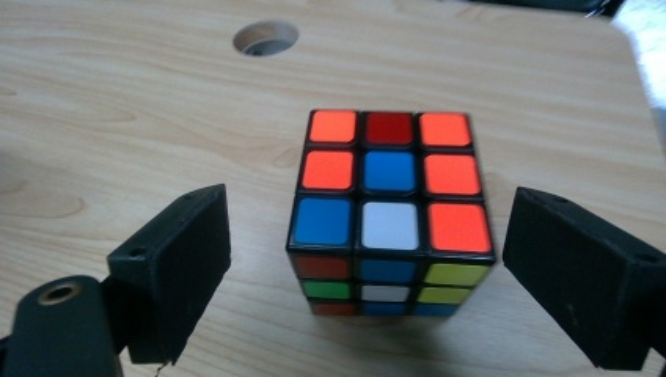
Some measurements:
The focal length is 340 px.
Operator: I'd like to know the width of the cube at pixel (390, 212). I need it in mm. Digits only.
Robot: 49
Operator: distance from camera to the cube at pixel (390, 212), in mm? Digits only.
Robot: 80
